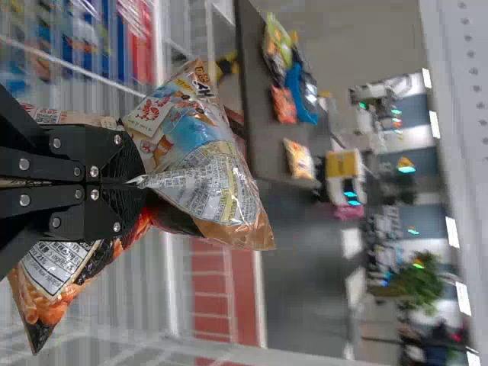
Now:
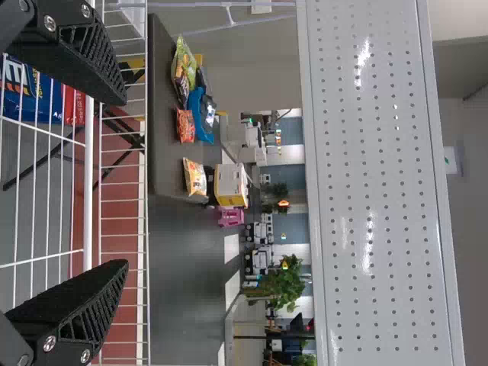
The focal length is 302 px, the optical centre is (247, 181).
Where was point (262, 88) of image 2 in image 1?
[369, 54]
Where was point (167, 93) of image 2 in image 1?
[261, 74]
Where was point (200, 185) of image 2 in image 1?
[306, 167]
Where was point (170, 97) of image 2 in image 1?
[265, 77]
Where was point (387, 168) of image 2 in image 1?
out of view
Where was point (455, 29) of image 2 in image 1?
out of view
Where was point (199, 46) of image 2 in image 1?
[292, 23]
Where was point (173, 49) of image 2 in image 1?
[262, 26]
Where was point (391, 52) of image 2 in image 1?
out of view
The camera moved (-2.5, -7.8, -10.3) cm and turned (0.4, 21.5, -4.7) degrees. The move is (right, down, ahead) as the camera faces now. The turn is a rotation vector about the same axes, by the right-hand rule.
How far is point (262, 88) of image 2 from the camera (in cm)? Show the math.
Match in image 1: (369, 54)
Lens distortion: small
With the camera's turn undone = (369, 54) rotated by (-0.4, -21.5, 4.7) degrees = (258, 71)
Parallax in y = 71 − 88 = -17 px
Pixels from centre = 71 − 181 = -110 px
Depth = (focal length × move down − pixels from centre × move ahead) ÷ parallax = (302 × (-7.8) − (-110) × (-10.3)) ÷ (-17) = (-2355.6 − 1133) ÷ (-17) = -3488.6 ÷ (-17) = 205.2 cm
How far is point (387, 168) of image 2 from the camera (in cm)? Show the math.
Match in image 1: out of view, so can't triangulate
Estimated depth ≈ 42.2 cm
